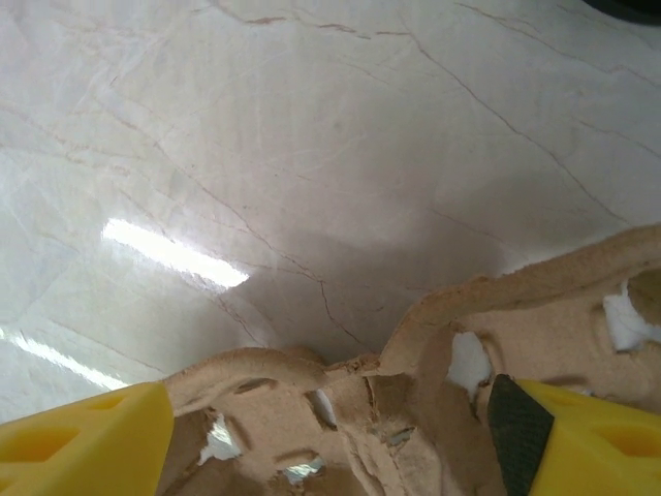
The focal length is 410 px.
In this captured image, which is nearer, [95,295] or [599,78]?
[599,78]

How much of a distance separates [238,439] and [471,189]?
0.125 metres

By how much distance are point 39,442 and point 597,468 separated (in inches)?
3.56

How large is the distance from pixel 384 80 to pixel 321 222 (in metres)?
0.051

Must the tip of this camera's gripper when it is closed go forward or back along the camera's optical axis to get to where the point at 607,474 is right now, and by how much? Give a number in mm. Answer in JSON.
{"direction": "back", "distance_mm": 36}

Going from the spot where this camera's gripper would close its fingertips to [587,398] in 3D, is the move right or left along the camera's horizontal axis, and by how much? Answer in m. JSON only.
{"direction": "right", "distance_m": 0.049}

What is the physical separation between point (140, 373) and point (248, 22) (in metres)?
0.147

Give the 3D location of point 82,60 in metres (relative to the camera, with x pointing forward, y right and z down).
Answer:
(0.142, -0.086, -0.067)

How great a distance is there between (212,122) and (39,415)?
101 mm

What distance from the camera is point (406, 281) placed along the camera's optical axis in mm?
145

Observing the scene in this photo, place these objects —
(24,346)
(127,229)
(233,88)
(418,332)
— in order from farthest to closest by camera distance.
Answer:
(24,346) > (127,229) > (233,88) > (418,332)

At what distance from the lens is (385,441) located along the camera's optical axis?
0.416ft

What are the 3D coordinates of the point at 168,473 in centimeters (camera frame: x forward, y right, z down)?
(14.5, -5.7, 8.1)

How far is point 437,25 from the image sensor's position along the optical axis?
12.1 centimetres

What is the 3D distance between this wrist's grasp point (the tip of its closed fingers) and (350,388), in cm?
3.9

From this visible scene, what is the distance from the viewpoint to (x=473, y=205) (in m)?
0.134

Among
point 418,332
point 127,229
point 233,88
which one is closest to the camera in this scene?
point 418,332

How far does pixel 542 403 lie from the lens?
0.075 meters

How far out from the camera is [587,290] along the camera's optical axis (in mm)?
117

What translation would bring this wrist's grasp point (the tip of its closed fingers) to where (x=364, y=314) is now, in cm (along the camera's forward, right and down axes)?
(5.9, 1.3, -1.1)

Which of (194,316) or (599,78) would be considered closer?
(599,78)

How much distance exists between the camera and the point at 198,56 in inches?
5.32

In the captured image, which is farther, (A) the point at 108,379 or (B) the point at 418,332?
(A) the point at 108,379

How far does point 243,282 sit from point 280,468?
7.5cm

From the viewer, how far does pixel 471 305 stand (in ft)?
0.367

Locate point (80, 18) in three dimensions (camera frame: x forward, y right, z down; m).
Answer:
(0.138, -0.084, -0.079)

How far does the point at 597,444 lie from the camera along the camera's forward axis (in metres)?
0.062
